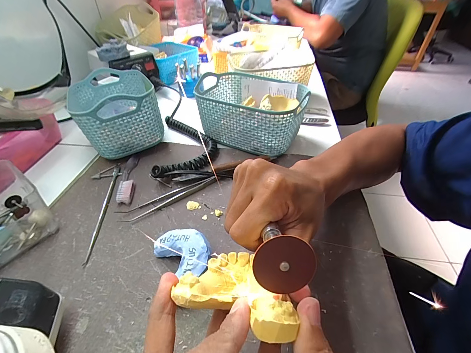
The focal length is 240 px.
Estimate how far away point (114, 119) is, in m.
0.345
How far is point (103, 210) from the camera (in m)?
0.300
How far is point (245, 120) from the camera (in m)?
0.358
